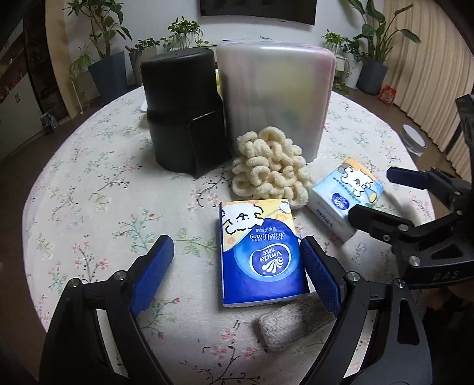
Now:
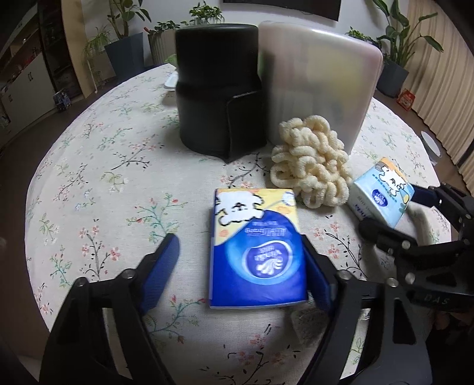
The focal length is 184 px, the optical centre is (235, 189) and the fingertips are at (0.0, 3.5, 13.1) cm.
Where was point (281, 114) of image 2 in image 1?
[240, 129]
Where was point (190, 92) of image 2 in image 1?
[158, 118]
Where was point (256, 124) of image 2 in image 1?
[218, 140]
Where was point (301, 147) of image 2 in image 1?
[254, 158]
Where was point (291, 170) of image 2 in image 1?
[249, 179]
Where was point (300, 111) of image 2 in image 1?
[256, 124]
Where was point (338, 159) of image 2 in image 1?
[294, 165]
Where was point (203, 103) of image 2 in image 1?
[169, 127]
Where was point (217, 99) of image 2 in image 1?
[181, 122]
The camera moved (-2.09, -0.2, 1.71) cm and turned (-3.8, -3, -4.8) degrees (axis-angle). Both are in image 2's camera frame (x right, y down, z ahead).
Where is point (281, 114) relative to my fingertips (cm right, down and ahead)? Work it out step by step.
In image 1: (240, 129)
Lens distortion: too large to triangulate
Estimated depth ≈ 14.4 cm
Right of the camera ≈ 3.9 cm
Down from the camera ≈ -6.4 cm
From the fingertips = (right, down, depth) − fingertips = (3.9, -6.4, 14.4) − (0.0, 3.5, 13.1) = (3.9, -9.9, 1.3) cm
Would the fingertips close on that exact spot? no
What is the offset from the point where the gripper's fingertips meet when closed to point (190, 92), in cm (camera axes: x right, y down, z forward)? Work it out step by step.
In image 1: (158, 118)
Lens distortion: too large to triangulate
Estimated depth ≈ 12.9 cm
Right of the camera ≈ -3.6 cm
Down from the camera ≈ -7.7 cm
From the fingertips = (right, down, depth) − fingertips = (-3.6, -7.7, 12.9) − (0.0, 3.5, 13.1) = (-3.6, -11.2, -0.2) cm
Would the fingertips close on that exact spot? no
